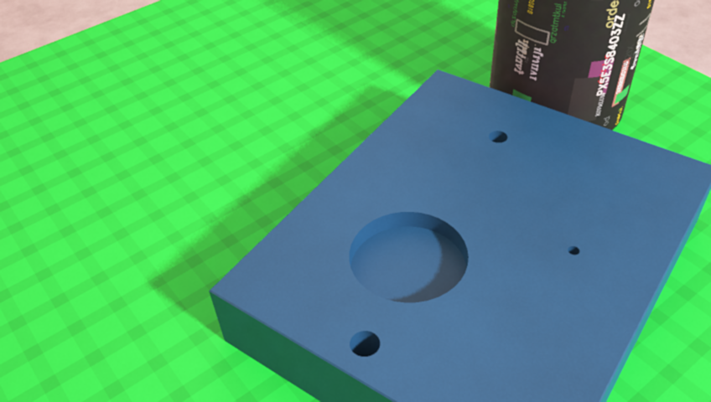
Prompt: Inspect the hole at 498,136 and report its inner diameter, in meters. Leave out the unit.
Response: 0.008

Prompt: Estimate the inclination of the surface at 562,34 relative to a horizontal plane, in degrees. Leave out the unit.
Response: 90

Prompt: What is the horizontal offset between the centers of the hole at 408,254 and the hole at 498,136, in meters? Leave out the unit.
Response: 0.075

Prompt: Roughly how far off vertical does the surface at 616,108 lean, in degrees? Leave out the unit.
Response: 0

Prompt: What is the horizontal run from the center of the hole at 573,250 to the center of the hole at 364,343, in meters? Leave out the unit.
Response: 0.083

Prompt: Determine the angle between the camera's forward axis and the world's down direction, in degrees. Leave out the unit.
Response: 45

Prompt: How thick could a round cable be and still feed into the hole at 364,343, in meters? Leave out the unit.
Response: 0.010

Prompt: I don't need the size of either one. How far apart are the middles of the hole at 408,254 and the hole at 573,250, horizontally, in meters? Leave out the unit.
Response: 0.059

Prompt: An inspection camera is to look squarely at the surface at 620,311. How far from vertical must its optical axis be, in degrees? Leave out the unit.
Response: 0

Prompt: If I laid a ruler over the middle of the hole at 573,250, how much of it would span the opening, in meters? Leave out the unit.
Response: 0.004

